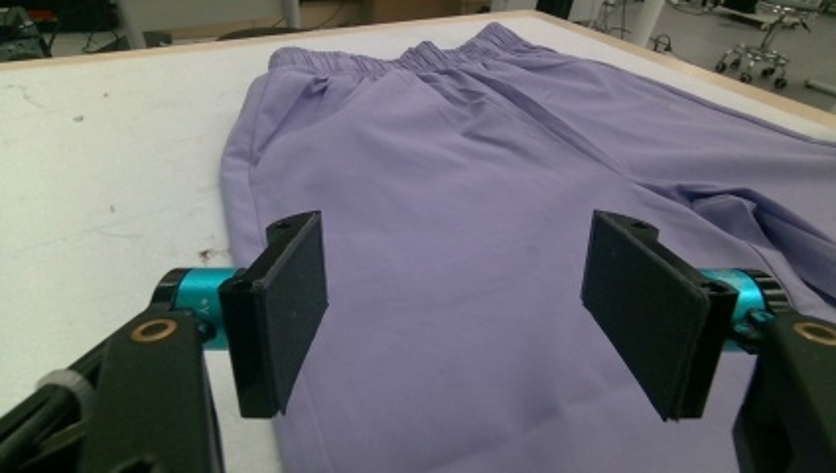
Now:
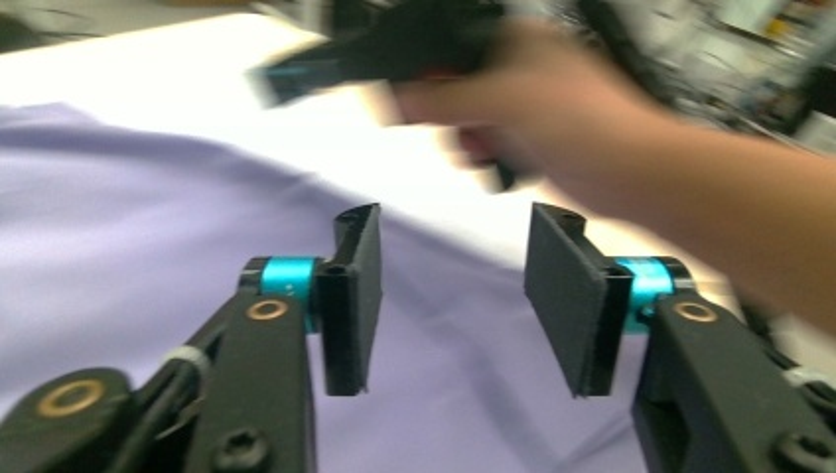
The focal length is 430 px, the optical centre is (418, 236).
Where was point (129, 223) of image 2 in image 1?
[533, 90]
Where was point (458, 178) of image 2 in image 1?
[736, 98]
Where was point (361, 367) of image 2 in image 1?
on the gripper
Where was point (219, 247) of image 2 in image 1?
[592, 107]
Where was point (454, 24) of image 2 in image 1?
out of view
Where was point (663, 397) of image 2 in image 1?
on the gripper
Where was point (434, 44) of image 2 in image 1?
out of view
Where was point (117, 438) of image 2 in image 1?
on the gripper
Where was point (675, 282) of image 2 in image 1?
on the gripper
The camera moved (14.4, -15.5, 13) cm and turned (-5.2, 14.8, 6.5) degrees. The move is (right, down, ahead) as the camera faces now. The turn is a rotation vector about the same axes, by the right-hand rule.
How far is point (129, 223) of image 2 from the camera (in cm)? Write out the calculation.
In image 1: (533, 90)
Lens distortion: small
With the camera's turn undone = (533, 90) rotated by (5.2, -14.8, -6.5) degrees = (402, 44)
Disparity in x = 402 - 129 = 273 px
Pixels from centre = 402 - 418 = -16 px
Depth = (focal length * move right - pixels from centre * move ahead) / disparity = (430 * 14.4 - (-16) * 13) / 273 = (6192 - (-208)) / 273 = 6400 / 273 = 23.4 cm
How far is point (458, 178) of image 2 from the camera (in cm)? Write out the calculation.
In image 1: (736, 98)
Lens distortion: small
With the camera's turn undone = (736, 98) rotated by (5.2, -14.8, -6.5) degrees = (580, 49)
Disparity in y = 49 - 178 = -129 px
Pixels from centre = 49 - 236 = -187 px
Depth = (focal length * move down - pixels from centre * move ahead) / disparity = (430 * (-15.5) - (-187) * 13) / (-129) = (-6665 - (-2431)) / (-129) = -4234 / (-129) = 32.8 cm
